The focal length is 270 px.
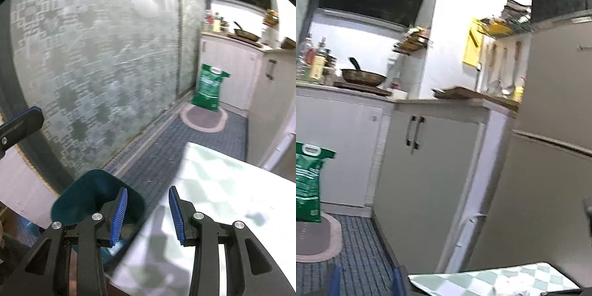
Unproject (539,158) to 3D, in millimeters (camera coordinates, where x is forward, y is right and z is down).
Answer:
(580, 220, 15)

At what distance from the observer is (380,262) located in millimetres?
1070

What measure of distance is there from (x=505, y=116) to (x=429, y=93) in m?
0.895

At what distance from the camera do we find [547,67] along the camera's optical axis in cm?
59.9

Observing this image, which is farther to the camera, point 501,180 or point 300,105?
point 300,105

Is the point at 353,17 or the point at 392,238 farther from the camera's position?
the point at 353,17

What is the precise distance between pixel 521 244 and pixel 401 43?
4.855 ft

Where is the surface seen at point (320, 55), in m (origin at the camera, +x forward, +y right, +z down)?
(1.312, -0.643, -0.553)

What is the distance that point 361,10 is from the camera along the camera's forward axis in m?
1.679

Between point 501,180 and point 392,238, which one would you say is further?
point 392,238

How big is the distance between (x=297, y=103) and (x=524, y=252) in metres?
1.262

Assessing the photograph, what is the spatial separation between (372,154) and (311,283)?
83.0 centimetres

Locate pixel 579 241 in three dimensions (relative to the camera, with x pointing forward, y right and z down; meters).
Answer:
(0.431, 0.267, 0.151)

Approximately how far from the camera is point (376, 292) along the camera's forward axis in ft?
2.793

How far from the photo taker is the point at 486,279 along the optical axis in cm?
33.8

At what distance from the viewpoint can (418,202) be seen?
952 millimetres

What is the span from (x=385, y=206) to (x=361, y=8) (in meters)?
1.408

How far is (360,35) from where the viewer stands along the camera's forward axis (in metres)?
1.764

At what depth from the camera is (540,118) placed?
605mm

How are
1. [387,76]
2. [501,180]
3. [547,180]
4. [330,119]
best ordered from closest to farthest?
1. [547,180]
2. [501,180]
3. [330,119]
4. [387,76]

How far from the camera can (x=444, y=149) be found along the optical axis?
2.809 feet

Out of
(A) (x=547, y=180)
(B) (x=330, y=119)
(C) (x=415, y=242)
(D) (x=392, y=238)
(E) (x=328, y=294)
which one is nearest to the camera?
(E) (x=328, y=294)

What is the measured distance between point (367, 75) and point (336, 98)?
34.4 centimetres
